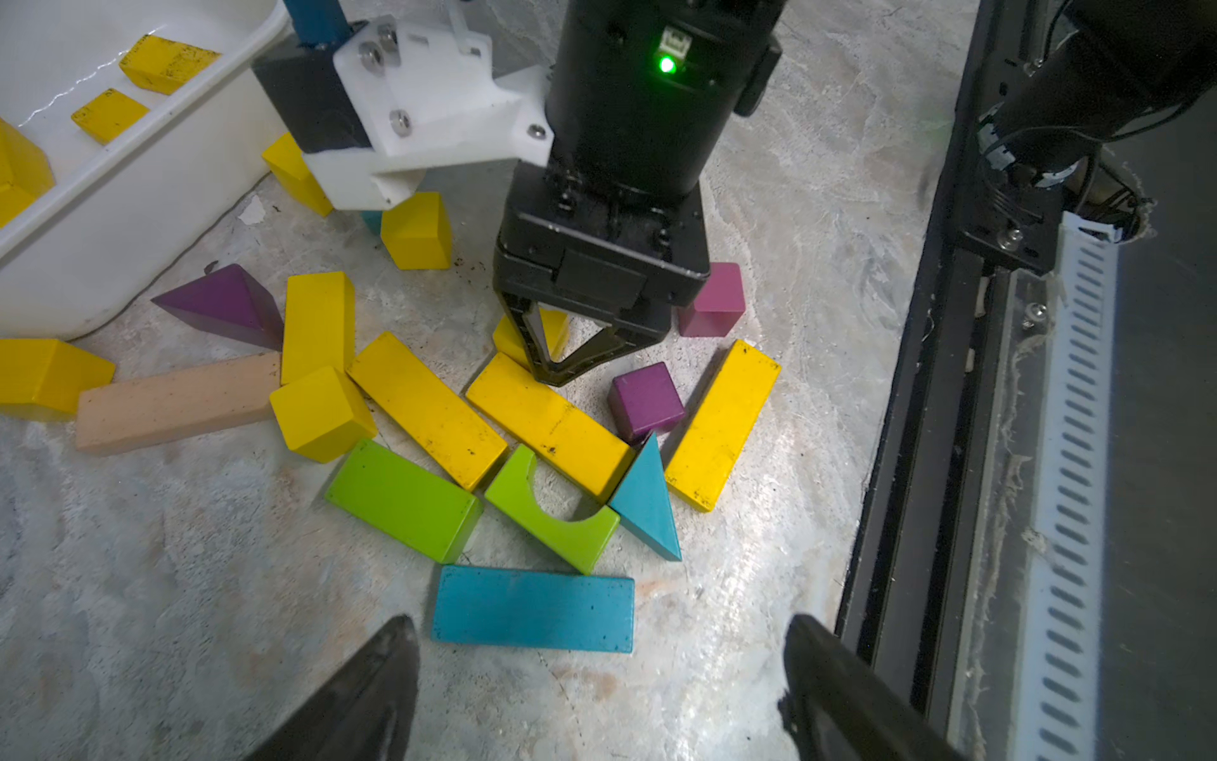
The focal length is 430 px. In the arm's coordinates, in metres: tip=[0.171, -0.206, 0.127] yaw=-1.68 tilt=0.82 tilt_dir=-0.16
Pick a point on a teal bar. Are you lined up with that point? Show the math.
Teal bar: at (534, 607)
Spot straight below the gripper: (588, 592)
Offset right in the image ≈ -0.025 m
Offset up in the image ≈ -0.006 m
Image right, in the arm's axes = (cos(yaw), sin(yaw)) = (cos(-1.68), sin(-1.68)) = (-0.109, -0.994)
Image up, in the arm's axes = (-sin(yaw), cos(yaw)) = (0.994, -0.109)
Move = offset right · image right + offset up · image up = -0.025 · (-0.109, -0.994) + (-0.006) · (0.994, -0.109) = (-0.003, 0.026) m
New position = tip + move = (0.171, -0.206) + (-0.003, 0.026) = (0.168, -0.180) m
Length of the move = √((-0.003)² + 0.026²) = 0.026 m
Lined up (within 0.02 m)? 0.026 ≥ 0.02, so no
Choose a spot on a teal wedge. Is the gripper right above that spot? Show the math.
Teal wedge: at (648, 505)
Spot straight below the gripper: (588, 592)
Offset right in the image ≈ 0.026 m
Offset up in the image ≈ 0.035 m
Image right, in the arm's axes = (cos(yaw), sin(yaw)) = (cos(-1.68), sin(-1.68)) = (-0.109, -0.994)
Image up, in the arm's axes = (-sin(yaw), cos(yaw)) = (0.994, -0.109)
Move = offset right · image right + offset up · image up = 0.026 · (-0.109, -0.994) + 0.035 · (0.994, -0.109) = (0.032, -0.030) m
New position = tip + move = (0.171, -0.206) + (0.032, -0.030) = (0.203, -0.236) m
Length of the move = √(0.032² + (-0.030)²) = 0.044 m
Lined up (within 0.02 m)? 0.044 ≥ 0.02, so no
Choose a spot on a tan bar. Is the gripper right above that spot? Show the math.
Tan bar: at (175, 401)
Spot straight below the gripper: (588, 592)
Offset right in the image ≈ -0.203 m
Offset up in the image ≈ 0.081 m
Image right, in the arm's axes = (cos(yaw), sin(yaw)) = (cos(-1.68), sin(-1.68)) = (-0.109, -0.994)
Image up, in the arm's axes = (-sin(yaw), cos(yaw)) = (0.994, -0.109)
Move = offset right · image right + offset up · image up = -0.203 · (-0.109, -0.994) + 0.081 · (0.994, -0.109) = (0.103, 0.193) m
New position = tip + move = (0.171, -0.206) + (0.103, 0.193) = (0.274, -0.013) m
Length of the move = √(0.103² + 0.193²) = 0.219 m
Lined up (within 0.02 m)? 0.219 ≥ 0.02, so no
